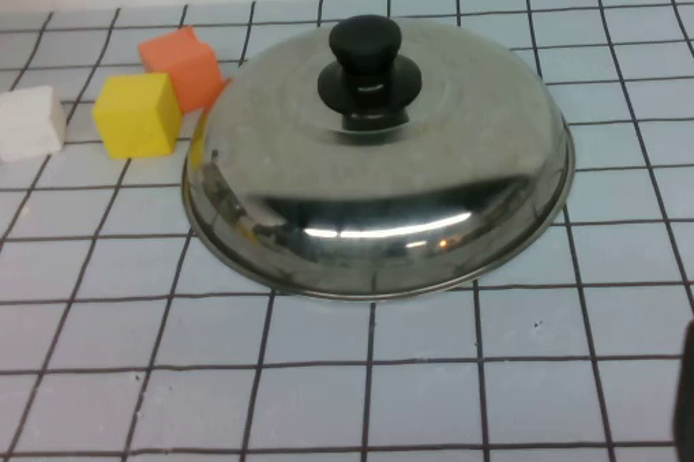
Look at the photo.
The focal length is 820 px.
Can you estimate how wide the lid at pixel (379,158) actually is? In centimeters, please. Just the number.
15.5

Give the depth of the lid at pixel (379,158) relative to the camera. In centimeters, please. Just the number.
42.5

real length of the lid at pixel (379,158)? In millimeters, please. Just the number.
223

